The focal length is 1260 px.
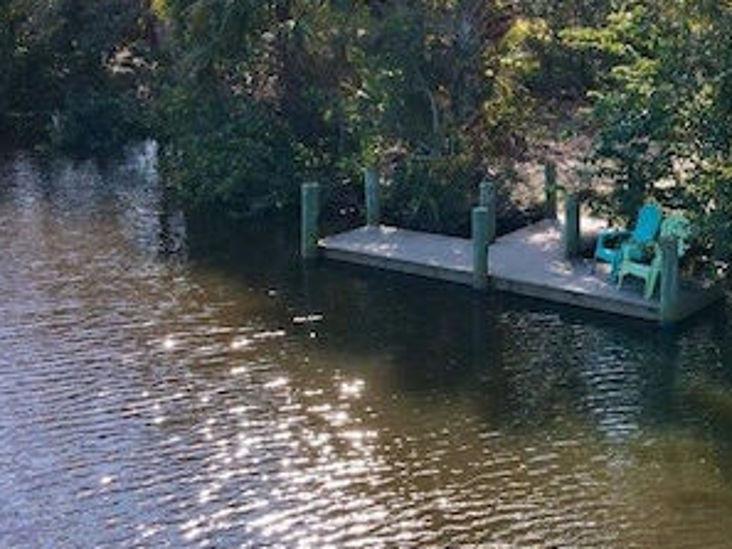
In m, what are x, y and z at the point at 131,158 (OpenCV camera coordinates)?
(-4.94, -2.48, 27.40)

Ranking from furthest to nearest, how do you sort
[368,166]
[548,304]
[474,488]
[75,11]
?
[75,11], [368,166], [548,304], [474,488]

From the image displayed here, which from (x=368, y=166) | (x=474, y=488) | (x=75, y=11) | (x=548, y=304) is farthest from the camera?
(x=75, y=11)

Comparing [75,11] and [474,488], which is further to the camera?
[75,11]

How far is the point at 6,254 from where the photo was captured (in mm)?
19107

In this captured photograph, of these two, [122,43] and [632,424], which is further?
[122,43]

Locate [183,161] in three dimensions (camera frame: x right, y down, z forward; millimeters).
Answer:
(-3165, -1996, 22462)

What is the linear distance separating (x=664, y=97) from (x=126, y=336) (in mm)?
6902

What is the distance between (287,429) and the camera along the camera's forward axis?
12.3 m

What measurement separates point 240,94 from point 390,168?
3330 millimetres

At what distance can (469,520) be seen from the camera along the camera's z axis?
33.4 ft

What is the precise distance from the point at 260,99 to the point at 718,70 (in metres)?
9.51

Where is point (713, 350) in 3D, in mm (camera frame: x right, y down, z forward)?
(3885, 863, 13849)

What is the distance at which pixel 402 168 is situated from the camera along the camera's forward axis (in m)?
19.2

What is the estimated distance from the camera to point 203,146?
21664mm

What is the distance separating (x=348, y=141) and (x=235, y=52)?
236 centimetres

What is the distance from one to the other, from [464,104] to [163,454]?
8.92m

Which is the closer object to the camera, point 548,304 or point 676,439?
point 676,439

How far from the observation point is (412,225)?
1929 centimetres

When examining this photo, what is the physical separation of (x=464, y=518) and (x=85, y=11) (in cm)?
2240

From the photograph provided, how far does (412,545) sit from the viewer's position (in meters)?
9.86

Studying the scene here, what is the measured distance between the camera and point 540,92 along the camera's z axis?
22158 mm

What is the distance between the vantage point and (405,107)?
18870 mm
